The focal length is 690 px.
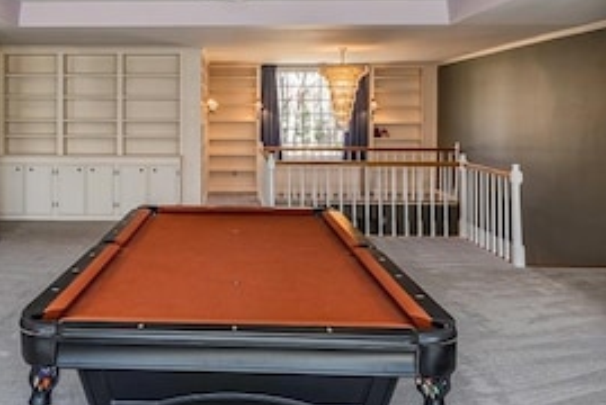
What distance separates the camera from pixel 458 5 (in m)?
6.90

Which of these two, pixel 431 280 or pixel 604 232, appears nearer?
pixel 431 280

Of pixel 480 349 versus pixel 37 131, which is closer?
pixel 480 349

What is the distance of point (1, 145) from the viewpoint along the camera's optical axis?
29.4 ft

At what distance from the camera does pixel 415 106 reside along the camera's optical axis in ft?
43.8

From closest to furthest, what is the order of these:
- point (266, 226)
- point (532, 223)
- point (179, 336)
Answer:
point (179, 336), point (266, 226), point (532, 223)

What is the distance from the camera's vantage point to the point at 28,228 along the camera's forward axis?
27.4 feet

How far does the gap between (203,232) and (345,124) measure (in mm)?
8390

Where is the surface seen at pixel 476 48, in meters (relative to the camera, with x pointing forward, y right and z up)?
(9.99, 2.40, 2.22)

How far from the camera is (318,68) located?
12777 millimetres

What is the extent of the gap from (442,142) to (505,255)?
20.0 feet

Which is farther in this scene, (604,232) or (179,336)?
(604,232)

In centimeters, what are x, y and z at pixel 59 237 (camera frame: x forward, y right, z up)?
(779, -285, -40)

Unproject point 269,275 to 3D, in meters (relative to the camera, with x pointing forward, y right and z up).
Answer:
(2.87, -0.15, -0.29)

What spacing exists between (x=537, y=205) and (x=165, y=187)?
4.77 metres

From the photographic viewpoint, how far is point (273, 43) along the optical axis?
28.6ft

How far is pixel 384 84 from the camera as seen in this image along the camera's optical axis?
43.3 feet

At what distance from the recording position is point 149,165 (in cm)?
909

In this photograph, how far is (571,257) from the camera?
855 cm

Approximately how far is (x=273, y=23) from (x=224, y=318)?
17.1 ft

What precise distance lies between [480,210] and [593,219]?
46.5 inches

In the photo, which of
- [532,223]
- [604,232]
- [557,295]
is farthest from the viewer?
[532,223]

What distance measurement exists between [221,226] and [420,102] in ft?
32.1
